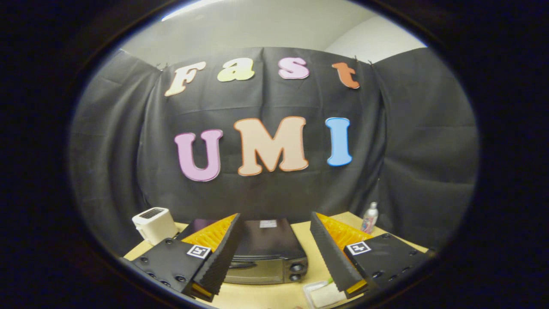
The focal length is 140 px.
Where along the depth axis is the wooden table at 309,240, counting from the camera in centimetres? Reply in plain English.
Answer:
The distance from the camera to the wooden table at 309,240 comes out to 53.9 cm.
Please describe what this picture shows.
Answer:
A fisheye view shows a gripper with two yellow and black fingers in front of a table holding several objects, with colourful letters spelling "Fast UMI" on a black curtain behind it.
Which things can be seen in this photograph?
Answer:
Visible are two gripper fingers, a black oven-like appliance, a white container, a bottle, a light-coloured table, and colourful letters on a black curtain.
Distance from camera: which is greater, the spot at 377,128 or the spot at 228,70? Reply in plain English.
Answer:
Comparing the spot at 228,70 and the spot at 377,128, the more distant object is the spot at 377,128.
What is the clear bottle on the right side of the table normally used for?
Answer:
Holding a drink
